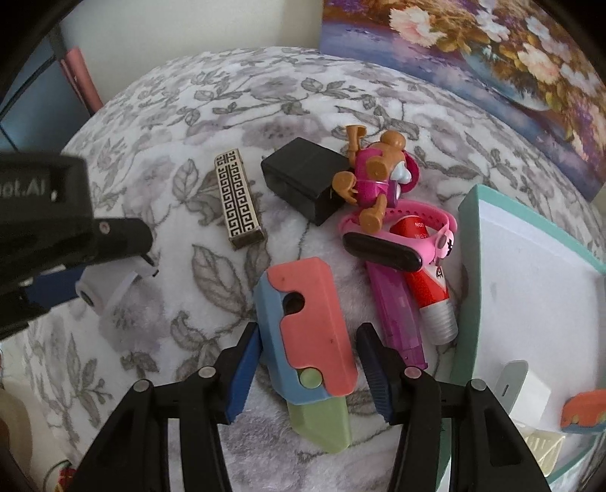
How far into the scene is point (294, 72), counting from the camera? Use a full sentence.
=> From where the picture was taken, point (294, 72) is about 24.3 cm away.
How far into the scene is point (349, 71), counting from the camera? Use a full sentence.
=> From where the picture was taken, point (349, 71) is about 24.3 cm away.
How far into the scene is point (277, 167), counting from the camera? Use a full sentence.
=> From where the picture was taken, point (277, 167) is about 13.6 cm away.
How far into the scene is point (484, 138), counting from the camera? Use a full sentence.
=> From where the picture was taken, point (484, 138) is about 19.1 cm away.
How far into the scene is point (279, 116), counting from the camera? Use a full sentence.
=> From where the picture was taken, point (279, 116) is about 19.6 cm away.
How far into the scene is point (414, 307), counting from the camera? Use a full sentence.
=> From where the picture was taken, point (414, 307) is about 11.9 cm away.
